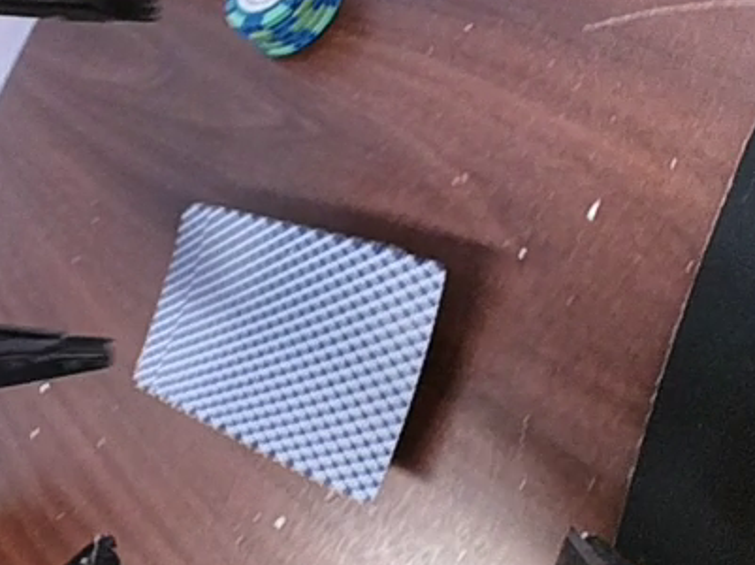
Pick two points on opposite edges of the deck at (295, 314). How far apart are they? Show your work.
Actual size: about 6.4 cm
Edges: (255, 449), (320, 231)
Apparent size = sqrt((320 - 255)^2 + (449 - 231)^2) = 227 px
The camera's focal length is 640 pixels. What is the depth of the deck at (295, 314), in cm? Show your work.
Depth = focal length * actual size / apparent size = 640 * 6.4 / 227 = 18.0 cm
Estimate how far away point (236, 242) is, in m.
0.195
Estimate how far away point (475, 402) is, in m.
0.157
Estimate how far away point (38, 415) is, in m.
0.260
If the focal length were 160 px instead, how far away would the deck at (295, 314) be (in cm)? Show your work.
Depth = focal length * actual size / apparent size = 160 * 6.4 / 227 = 4.5 cm
